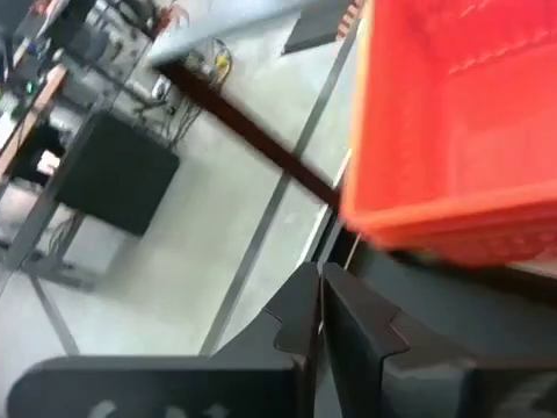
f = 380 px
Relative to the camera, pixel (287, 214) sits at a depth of 1.64 m.
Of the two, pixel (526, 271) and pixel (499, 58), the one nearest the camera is pixel (526, 271).
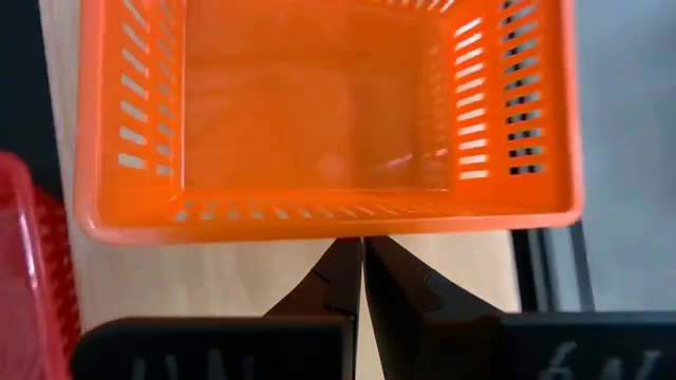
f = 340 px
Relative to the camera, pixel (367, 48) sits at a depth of 0.16 m.
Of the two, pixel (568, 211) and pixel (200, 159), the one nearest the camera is pixel (568, 211).
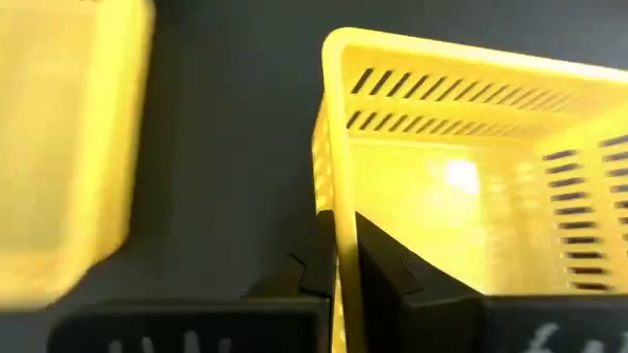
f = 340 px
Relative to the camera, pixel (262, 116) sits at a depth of 0.18 m.
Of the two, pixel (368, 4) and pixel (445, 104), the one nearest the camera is pixel (445, 104).
